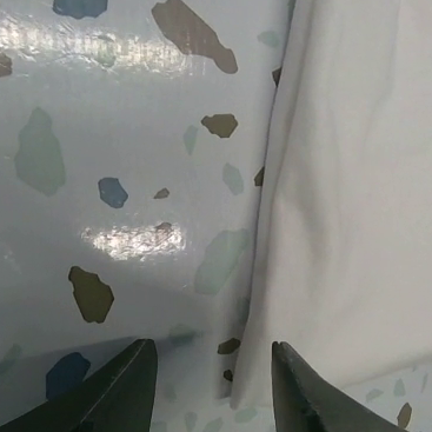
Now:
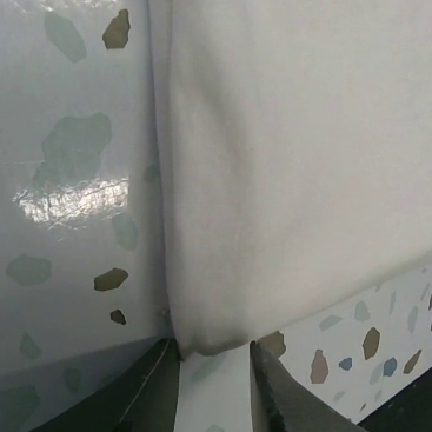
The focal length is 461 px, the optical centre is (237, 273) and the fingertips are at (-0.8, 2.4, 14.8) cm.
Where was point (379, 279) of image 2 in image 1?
[416, 360]
